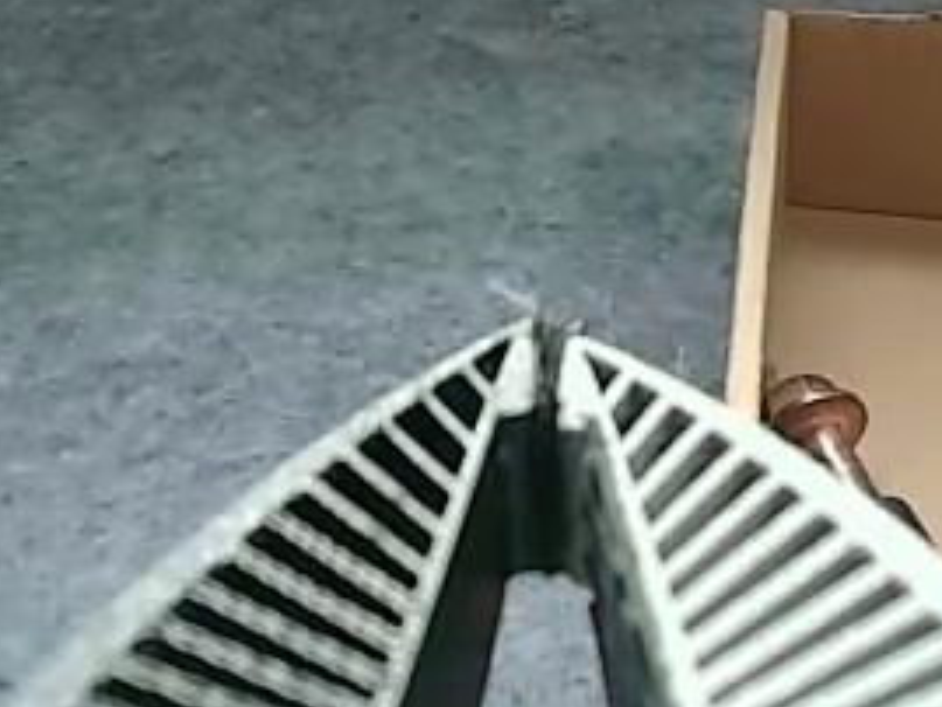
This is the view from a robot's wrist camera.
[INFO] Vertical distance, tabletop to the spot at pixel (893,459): 0 centimeters
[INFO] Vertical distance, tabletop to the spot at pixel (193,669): 14 centimeters
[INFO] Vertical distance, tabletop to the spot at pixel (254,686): 14 centimeters
